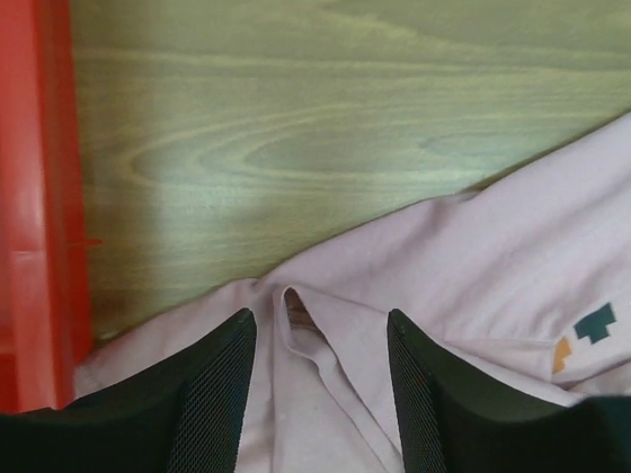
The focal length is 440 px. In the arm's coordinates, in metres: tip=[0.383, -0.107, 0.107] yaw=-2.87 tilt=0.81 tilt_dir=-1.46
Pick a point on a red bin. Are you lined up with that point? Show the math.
Red bin: at (33, 336)
Going straight down, the gripper lands at: (300, 288)
Gap right in the picture ≈ -0.097 m
Gap up in the picture ≈ -0.005 m
Picture right, in the arm's axes = (cos(yaw), sin(yaw)) = (cos(-2.87), sin(-2.87)) = (-0.963, -0.268)
Picture up, in the arm's axes = (-sin(yaw), cos(yaw)) = (0.268, -0.963)
Move = gap right × picture right + gap up × picture up = -0.097 × (-0.963, -0.268) + (-0.005) × (0.268, -0.963) = (0.092, 0.031) m
New position = tip + move = (0.383, -0.107) + (0.092, 0.031) = (0.475, -0.076) m
Distance to move = √(0.092² + 0.031²) = 0.097 m
Lined up (within 0.02 m)? 0.097 ≥ 0.02, so no
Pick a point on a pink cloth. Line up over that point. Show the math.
Pink cloth: at (551, 277)
Going straight down, the gripper lands at: (300, 288)
Gap right in the picture ≈ 0.147 m
Gap up in the picture ≈ 0.002 m
Picture right, in the arm's axes = (cos(yaw), sin(yaw)) = (cos(-2.87), sin(-2.87)) = (-0.963, -0.268)
Picture up, in the arm's axes = (-sin(yaw), cos(yaw)) = (0.268, -0.963)
Move = gap right × picture right + gap up × picture up = 0.147 × (-0.963, -0.268) + 0.002 × (0.268, -0.963) = (-0.141, -0.041) m
New position = tip + move = (0.383, -0.107) + (-0.141, -0.041) = (0.242, -0.148) m
Distance to move = √((-0.141)² + (-0.041)²) = 0.147 m
Lined up already (within 0.02 m)? 0.147 ≥ 0.02, so no
